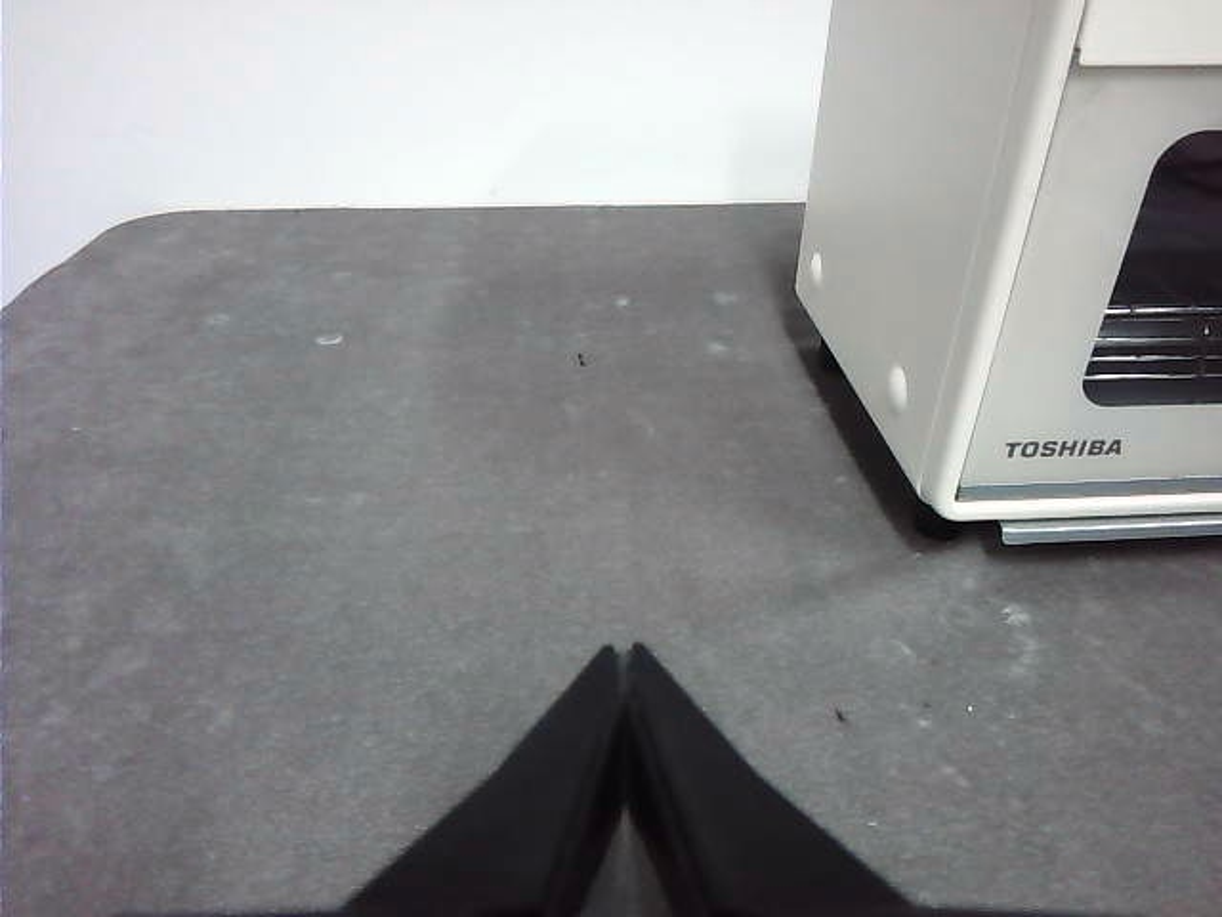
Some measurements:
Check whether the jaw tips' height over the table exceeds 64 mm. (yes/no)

Yes.

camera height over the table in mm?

212 mm.

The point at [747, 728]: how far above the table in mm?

0 mm.

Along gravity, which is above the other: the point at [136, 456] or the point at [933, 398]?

The point at [933, 398].

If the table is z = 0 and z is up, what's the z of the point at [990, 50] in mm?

175 mm.

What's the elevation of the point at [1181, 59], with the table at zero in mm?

178 mm.

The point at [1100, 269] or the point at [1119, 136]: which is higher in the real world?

The point at [1119, 136].

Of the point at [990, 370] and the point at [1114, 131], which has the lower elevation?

The point at [990, 370].

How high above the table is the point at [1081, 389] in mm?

76 mm.

